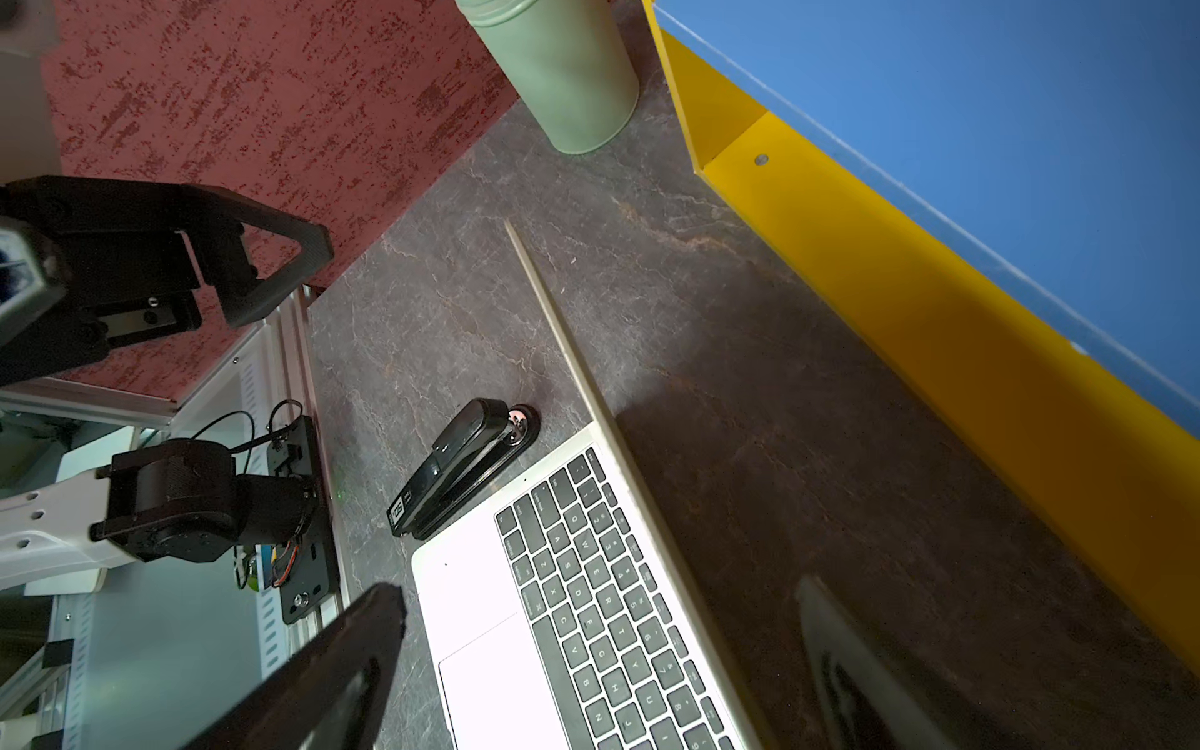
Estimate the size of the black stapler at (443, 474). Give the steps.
Real size: about 14.7 cm
Opposite edges: (389, 524), (521, 404)
Size in the image = sqrt((521 - 389)^2 + (524 - 404)^2) = 178 px
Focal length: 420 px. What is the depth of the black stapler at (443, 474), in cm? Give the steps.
Distance from the camera = focal length * real size / size in the image = 420 * 14.7 / 178 = 34.7 cm
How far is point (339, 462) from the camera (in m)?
0.464
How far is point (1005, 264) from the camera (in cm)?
13.5
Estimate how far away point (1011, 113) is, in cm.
14.6
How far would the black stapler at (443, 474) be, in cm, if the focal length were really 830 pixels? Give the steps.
Distance from the camera = focal length * real size / size in the image = 830 * 14.7 / 178 = 68.5 cm
